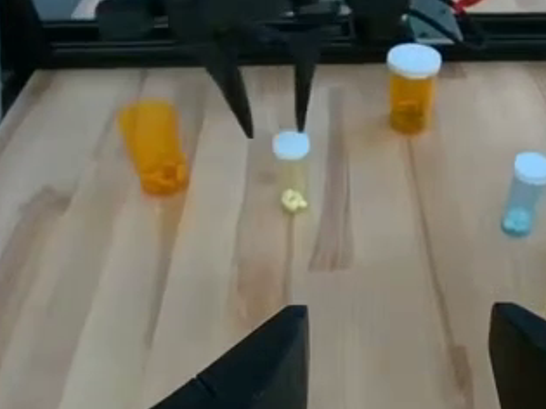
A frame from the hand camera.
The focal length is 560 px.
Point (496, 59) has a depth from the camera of 22.8in.
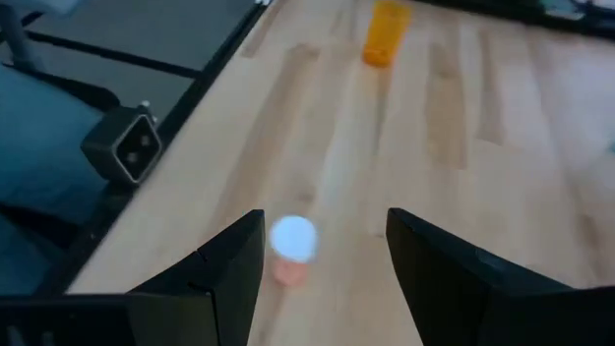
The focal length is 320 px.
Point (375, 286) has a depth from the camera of 9.1in.
